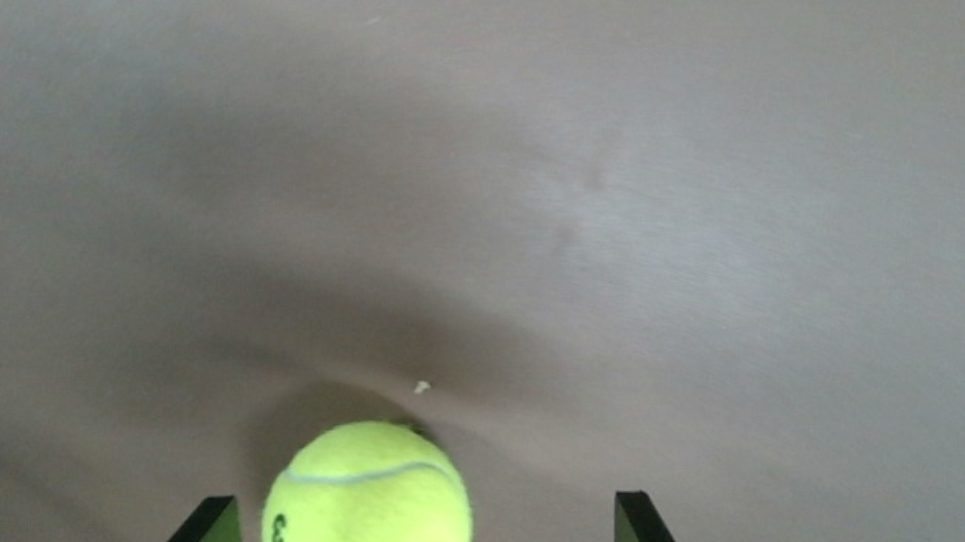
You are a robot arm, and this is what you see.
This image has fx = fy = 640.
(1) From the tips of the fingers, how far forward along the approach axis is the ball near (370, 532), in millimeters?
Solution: Estimated 15mm.
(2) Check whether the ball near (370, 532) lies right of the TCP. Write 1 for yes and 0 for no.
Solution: 0
